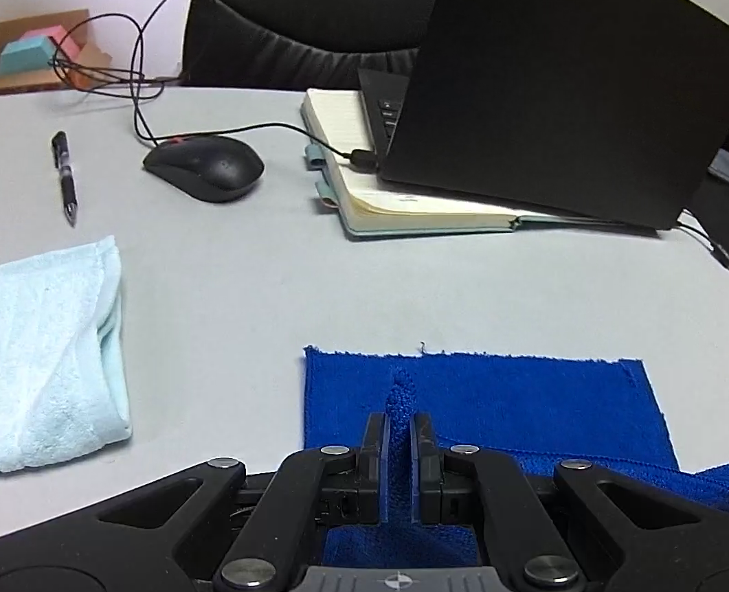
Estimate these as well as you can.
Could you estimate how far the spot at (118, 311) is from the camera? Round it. 0.30 m
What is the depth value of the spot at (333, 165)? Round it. 0.42 m
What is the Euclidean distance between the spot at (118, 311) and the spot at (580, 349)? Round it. 0.32 m
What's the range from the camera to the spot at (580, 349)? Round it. 0.35 m
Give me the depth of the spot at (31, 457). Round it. 0.22 m
